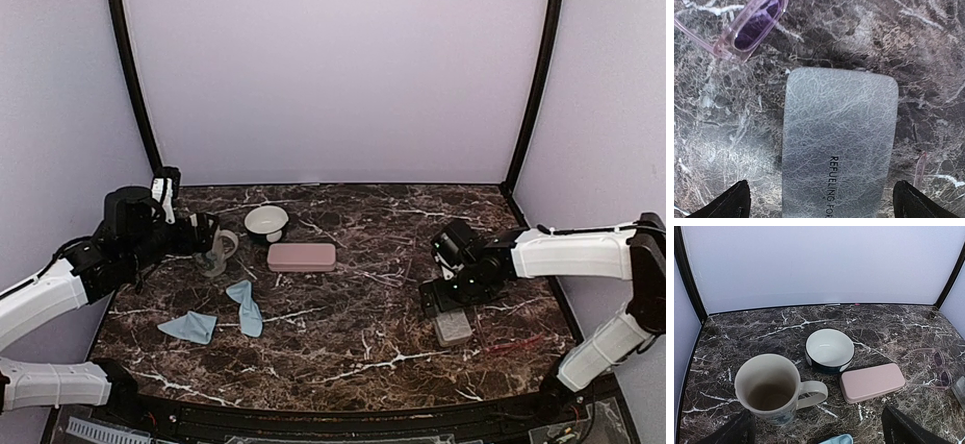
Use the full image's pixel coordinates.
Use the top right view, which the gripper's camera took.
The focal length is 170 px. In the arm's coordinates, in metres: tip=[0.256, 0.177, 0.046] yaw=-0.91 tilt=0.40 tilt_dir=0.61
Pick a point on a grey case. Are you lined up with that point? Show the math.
Grey case: at (838, 151)
Where the gripper would land: (821, 191)
Offset right in the image ≈ 0.009 m
Offset up in the image ≈ 0.027 m
Image right, in the arm's axes = (cos(yaw), sin(yaw)) = (cos(-0.91), sin(-0.91)) = (0.614, -0.790)
Image up, in the arm's axes = (-sin(yaw), cos(yaw)) = (0.790, 0.614)
Move = offset right × image right + offset up × image up = 0.009 × (0.614, -0.790) + 0.027 × (0.790, 0.614) = (0.027, 0.009) m
Target = tip + move = (0.256, 0.177) + (0.027, 0.009) = (0.283, 0.186) m
Distance to move = √(0.027² + 0.009²) = 0.028 m
Lined up (within 0.02 m)? 0.028 ≥ 0.02, so no
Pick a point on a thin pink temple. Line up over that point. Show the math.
Thin pink temple: at (921, 169)
Where the gripper would land: (821, 191)
Offset right in the image ≈ 0.090 m
Offset up in the image ≈ -0.007 m (measured parallel to the ground, though from here the point appears above the landing spot)
Image right, in the arm's axes = (cos(yaw), sin(yaw)) = (cos(-0.91), sin(-0.91)) = (0.614, -0.790)
Image up, in the arm's axes = (-sin(yaw), cos(yaw)) = (0.790, 0.614)
Move = offset right × image right + offset up × image up = 0.090 × (0.614, -0.790) + (-0.007) × (0.790, 0.614) = (0.050, -0.075) m
Target = tip + move = (0.256, 0.177) + (0.050, -0.075) = (0.306, 0.102) m
Distance to move = √(0.050² + (-0.075)²) = 0.090 m
Lined up already (within 0.02 m)? 0.090 ≥ 0.02, so no
